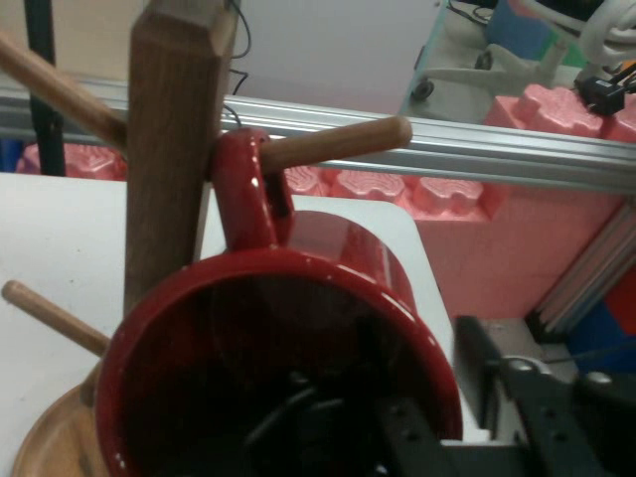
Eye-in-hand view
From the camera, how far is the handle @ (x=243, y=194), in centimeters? 16.5 cm
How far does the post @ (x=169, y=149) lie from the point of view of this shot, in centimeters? 16.6 cm
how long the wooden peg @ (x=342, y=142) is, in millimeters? 45 mm
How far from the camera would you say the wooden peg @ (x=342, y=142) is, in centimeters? 17.3 cm
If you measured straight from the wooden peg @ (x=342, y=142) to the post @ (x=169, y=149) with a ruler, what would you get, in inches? 1.9 in
